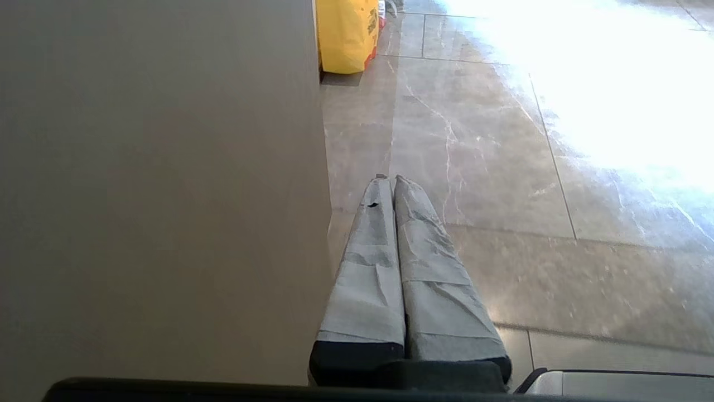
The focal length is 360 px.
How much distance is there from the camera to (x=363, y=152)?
3.652 ft

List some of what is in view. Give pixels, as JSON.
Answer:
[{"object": "brown door panel", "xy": [157, 195]}]

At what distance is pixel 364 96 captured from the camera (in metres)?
1.300

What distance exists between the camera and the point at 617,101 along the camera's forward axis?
1.274m

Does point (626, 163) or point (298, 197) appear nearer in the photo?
point (298, 197)

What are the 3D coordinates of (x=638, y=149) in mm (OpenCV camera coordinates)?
(881, -177, 1112)

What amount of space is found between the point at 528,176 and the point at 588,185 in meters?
0.164

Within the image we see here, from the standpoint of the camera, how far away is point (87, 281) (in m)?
0.127

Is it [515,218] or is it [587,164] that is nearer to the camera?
[515,218]

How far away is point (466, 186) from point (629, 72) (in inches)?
38.14

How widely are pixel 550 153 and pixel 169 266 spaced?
3.845 feet

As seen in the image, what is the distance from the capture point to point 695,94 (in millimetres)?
1300

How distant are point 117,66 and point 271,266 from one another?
24.4cm

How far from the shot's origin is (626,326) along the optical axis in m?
0.759

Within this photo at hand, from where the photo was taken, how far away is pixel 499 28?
163.0 cm

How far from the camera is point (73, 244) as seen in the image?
0.395ft

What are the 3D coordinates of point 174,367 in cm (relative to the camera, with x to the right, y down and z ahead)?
(-9.4, 8.4, 18.7)

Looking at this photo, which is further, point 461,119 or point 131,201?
point 461,119
